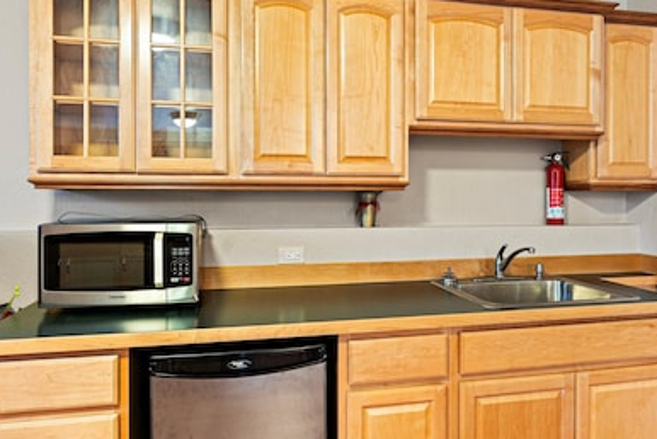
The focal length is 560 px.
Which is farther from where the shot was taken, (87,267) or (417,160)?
(417,160)

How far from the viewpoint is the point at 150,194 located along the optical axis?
2411mm

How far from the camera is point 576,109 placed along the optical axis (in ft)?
8.01

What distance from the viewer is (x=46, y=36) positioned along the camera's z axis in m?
2.01

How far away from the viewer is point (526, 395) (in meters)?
1.97

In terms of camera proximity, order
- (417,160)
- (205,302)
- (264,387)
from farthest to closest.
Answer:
(417,160)
(205,302)
(264,387)

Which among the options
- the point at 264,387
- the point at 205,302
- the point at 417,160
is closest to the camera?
the point at 264,387

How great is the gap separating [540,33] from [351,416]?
5.75ft

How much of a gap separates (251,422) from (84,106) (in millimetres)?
1254

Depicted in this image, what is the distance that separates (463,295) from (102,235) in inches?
53.2

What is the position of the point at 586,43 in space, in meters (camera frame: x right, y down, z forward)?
(1.15, -0.79, 2.42)

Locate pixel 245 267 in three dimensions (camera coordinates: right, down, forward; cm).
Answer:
(-35, 20, 244)

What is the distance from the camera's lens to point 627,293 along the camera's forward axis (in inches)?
87.0

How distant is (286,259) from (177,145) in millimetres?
681

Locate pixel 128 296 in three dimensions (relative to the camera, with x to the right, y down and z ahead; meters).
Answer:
(-0.68, 0.26, 1.99)

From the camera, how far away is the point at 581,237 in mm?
2772

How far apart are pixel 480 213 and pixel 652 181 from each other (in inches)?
32.1

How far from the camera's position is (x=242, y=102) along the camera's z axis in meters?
2.16

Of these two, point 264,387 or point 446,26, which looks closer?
point 264,387

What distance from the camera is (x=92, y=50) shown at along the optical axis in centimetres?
207

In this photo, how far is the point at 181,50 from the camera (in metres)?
2.12

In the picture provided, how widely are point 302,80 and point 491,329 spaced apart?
1163 millimetres
